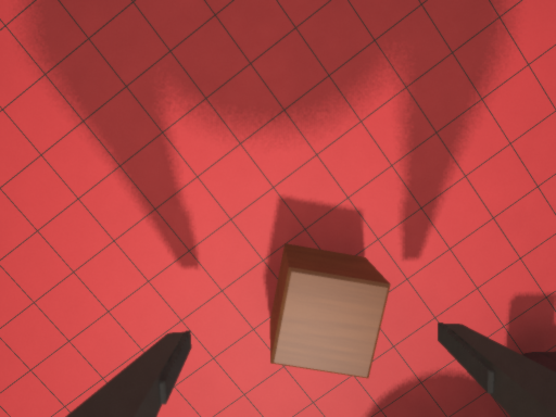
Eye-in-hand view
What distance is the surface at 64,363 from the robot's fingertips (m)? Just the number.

0.090

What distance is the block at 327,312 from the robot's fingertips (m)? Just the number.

0.008

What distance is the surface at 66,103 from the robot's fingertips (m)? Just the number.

0.103

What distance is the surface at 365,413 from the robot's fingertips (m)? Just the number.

0.055

